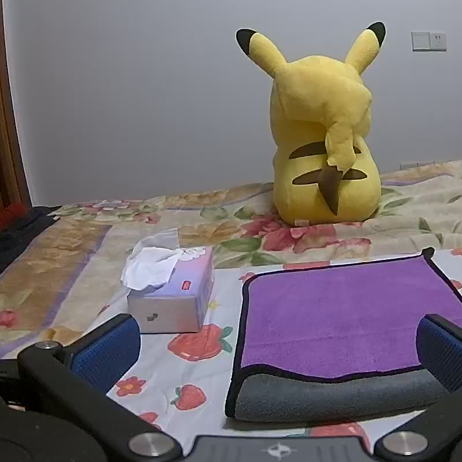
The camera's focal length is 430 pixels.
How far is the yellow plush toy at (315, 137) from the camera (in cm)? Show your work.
Real size ≈ 36.1 cm
Edge pixels: (311, 56), (320, 223)
Size in pixels = √((320 - 311)² + (223 - 56)²) = 167 px
Distance = focal length · real size / size in pixels = 430 · 36.1 / 167 = 93.0 cm
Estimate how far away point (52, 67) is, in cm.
171.3
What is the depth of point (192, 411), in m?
0.39
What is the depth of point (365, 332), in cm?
49.5
